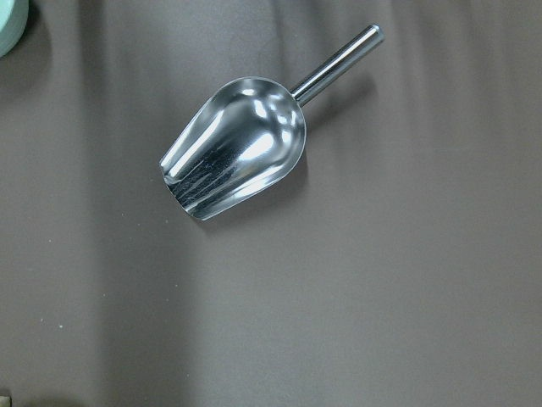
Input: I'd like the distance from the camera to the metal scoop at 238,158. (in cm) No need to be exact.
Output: 36
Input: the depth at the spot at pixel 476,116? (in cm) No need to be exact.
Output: 38
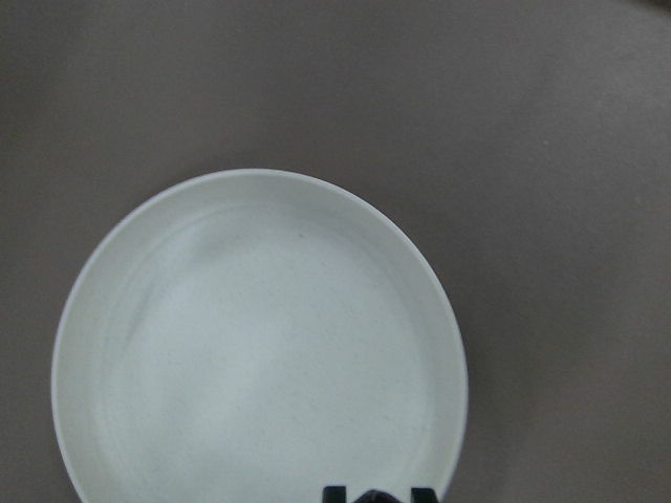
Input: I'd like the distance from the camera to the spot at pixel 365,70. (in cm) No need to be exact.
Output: 26
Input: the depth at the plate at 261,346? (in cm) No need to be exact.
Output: 25
